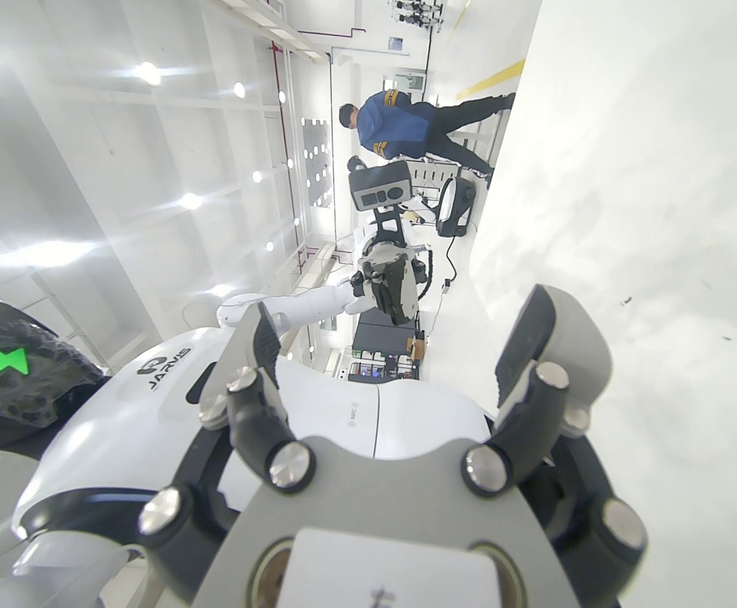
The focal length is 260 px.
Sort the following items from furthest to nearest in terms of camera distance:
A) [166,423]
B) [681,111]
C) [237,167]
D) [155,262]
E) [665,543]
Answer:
[237,167] > [155,262] > [166,423] > [681,111] > [665,543]

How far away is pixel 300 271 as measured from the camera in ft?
22.026

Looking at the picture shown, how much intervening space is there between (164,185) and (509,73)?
4.470 meters

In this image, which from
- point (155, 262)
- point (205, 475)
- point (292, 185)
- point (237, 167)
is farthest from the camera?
point (292, 185)

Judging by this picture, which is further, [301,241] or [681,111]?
[301,241]

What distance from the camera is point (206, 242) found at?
4.255m

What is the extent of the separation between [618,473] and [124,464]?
0.522 meters

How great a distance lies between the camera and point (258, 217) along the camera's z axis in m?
5.383

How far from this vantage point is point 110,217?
302.9 centimetres

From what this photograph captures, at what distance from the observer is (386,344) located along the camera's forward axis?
4946mm

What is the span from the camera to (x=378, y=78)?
6.139 m

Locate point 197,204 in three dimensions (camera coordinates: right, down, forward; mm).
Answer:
(-3061, -1269, 4064)

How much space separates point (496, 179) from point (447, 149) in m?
2.005

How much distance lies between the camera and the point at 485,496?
0.055 metres

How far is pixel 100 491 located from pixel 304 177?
698.8cm

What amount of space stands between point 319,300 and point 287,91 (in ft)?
24.279

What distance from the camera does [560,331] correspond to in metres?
0.080

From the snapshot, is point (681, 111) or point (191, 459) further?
point (681, 111)

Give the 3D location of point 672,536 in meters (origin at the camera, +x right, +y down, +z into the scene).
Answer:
(0.200, 0.179, 0.179)

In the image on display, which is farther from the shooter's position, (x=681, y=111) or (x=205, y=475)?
(x=681, y=111)

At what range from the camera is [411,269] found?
1.001 feet

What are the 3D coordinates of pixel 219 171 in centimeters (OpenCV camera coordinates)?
(-298.5, -197.1, 445.3)

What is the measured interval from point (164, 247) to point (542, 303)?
4.859 m
